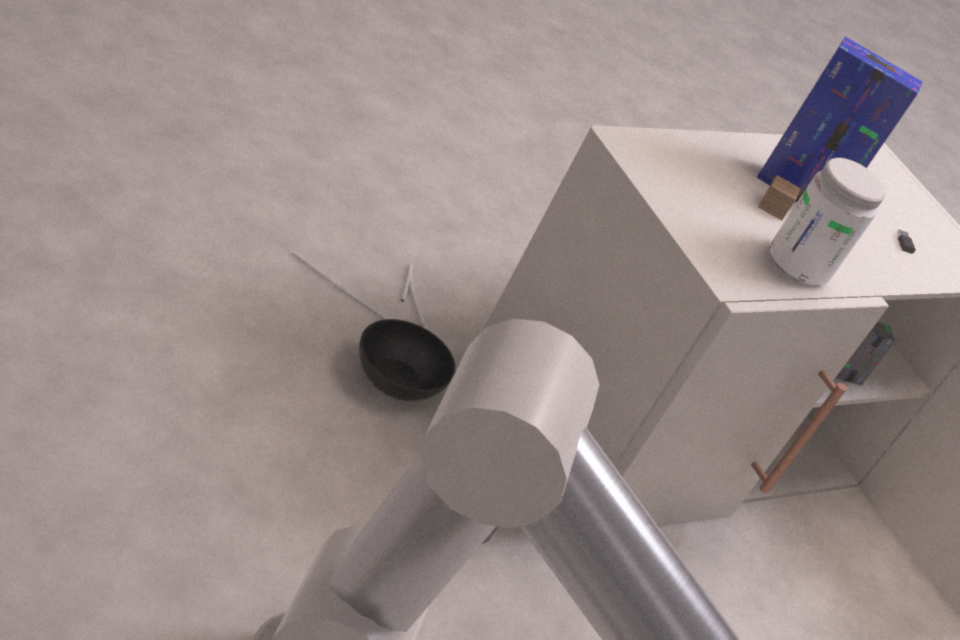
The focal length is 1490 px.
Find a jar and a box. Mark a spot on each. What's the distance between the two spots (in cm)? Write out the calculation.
Jar: pixel (827, 222), depth ≈ 144.0 cm
Box: pixel (842, 116), depth ≈ 154.7 cm
Offset in the image plane ≈ 12.4 cm
Depth offset = 154.7 - 144.0 = 10.7 cm
Total distance = √(offset in the image plane² + depth offset²) = √(12.4² + 10.7²) = 16.4 cm
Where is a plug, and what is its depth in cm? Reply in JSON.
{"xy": [905, 242], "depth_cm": 162.4}
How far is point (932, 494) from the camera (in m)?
1.77
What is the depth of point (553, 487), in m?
1.05
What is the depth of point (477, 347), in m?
1.11
